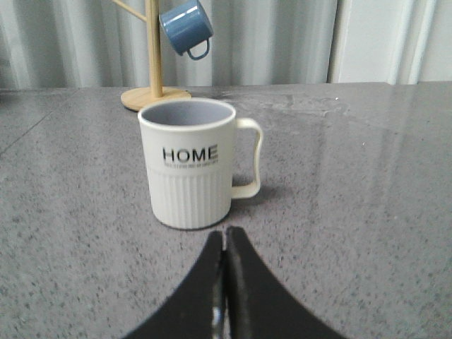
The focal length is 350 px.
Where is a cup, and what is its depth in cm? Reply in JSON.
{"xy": [187, 133], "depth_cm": 26.6}
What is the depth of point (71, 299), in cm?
24.1
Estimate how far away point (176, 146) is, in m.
0.27
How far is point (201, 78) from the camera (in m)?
0.80
